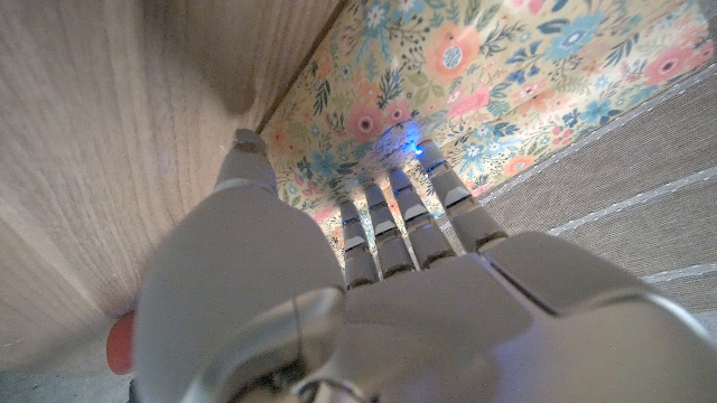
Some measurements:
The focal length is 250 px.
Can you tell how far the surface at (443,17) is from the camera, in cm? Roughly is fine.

9 cm

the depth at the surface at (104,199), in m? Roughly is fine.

0.16 m

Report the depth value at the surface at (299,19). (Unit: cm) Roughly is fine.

12 cm

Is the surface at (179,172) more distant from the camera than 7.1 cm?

yes

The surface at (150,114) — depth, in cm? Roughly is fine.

13 cm

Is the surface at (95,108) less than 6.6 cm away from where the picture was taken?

no

